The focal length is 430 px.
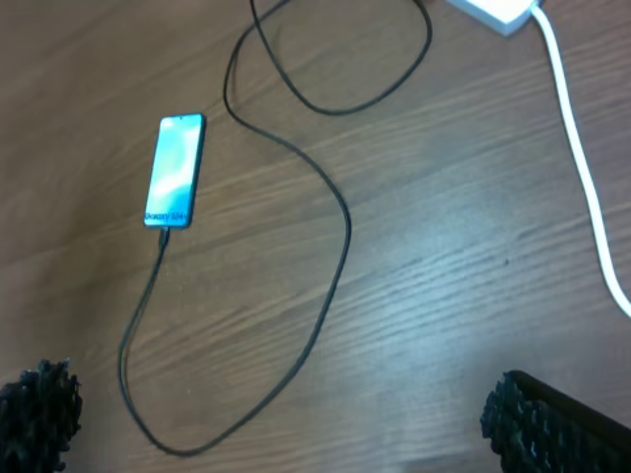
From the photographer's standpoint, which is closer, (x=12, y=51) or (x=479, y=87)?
(x=479, y=87)

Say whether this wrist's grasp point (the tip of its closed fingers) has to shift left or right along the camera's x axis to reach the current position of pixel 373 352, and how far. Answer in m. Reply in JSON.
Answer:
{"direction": "right", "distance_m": 0.064}

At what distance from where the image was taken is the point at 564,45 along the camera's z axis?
42.9 cm

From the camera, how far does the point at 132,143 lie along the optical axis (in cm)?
61.3

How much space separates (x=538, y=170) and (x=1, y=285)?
76.9cm

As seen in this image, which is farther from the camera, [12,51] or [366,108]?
[12,51]

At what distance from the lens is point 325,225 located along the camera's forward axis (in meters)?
0.480

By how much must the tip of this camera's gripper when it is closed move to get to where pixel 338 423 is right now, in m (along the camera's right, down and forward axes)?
(0.028, 0.155, 0.337)

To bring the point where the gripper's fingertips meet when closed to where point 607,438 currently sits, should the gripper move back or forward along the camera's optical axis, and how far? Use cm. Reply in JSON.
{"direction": "back", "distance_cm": 2.7}

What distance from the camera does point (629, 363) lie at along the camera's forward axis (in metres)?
0.361

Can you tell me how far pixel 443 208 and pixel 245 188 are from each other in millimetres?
236

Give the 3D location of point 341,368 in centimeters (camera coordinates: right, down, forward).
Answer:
(2.6, 13.6, 44.2)

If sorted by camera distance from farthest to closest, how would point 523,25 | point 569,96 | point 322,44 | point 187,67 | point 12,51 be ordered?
1. point 12,51
2. point 187,67
3. point 322,44
4. point 523,25
5. point 569,96

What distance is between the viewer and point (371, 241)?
457 millimetres

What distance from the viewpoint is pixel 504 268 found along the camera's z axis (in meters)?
0.408

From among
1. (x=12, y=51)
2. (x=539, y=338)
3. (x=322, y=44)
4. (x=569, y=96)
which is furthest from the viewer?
(x=12, y=51)

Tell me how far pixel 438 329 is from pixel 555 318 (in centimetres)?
10.0

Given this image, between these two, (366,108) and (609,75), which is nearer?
(609,75)

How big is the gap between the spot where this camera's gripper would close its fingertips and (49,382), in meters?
0.049

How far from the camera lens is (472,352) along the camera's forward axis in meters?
0.403

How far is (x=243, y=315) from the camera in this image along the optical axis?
493mm

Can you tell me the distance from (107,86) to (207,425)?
534 mm

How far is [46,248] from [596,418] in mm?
728

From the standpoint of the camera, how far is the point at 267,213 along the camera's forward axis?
0.509m

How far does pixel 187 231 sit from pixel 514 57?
42.2cm

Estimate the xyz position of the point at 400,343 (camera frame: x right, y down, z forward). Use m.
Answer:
(0.083, 0.106, 0.426)

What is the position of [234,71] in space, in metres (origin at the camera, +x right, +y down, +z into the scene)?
(-0.110, -0.224, 0.572)
